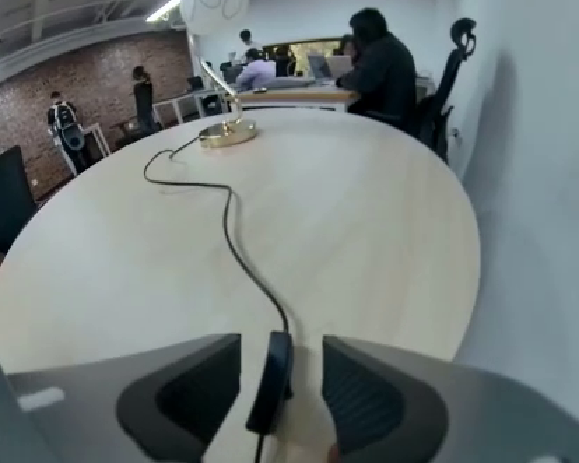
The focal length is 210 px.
The estimated depth of point 301,348 from the camera is 134 mm.
The real-world distance between point 232,52 and point 192,314 is approximately 5226 mm.
Seen from the camera, point 126,258 lies at a depth of 212 mm.
As for point 185,239 and point 192,314, the farther away is point 185,239.
The distance between the lens and point 343,174 is 311 mm.
The segment joining point 148,249 and point 126,258 has a length of 31 mm.
Relative to the camera, point 232,52 sits at a depth of 3557 mm.
